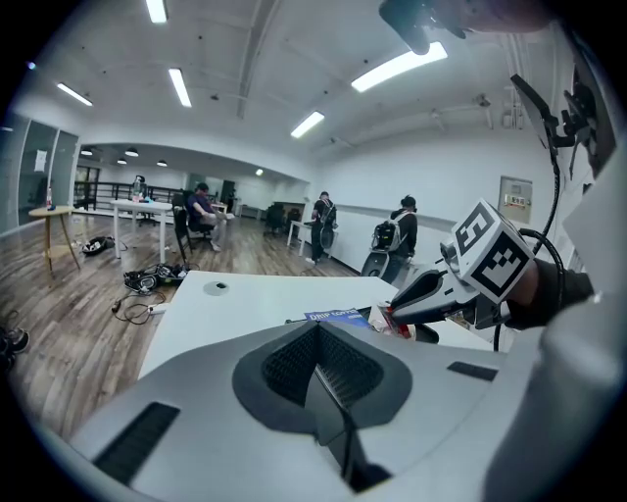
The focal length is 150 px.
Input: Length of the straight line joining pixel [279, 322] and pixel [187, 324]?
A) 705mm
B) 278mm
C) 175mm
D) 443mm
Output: C)
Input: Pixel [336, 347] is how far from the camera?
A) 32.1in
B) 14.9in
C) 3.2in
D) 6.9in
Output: C)
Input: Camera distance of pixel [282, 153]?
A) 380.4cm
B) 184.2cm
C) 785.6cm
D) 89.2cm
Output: A)
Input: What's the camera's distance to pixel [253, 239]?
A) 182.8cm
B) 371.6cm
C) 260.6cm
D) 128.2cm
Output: B)
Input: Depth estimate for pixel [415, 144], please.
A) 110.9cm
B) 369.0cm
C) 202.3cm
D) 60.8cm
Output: C)
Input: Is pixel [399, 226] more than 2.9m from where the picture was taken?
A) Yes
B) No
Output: B)
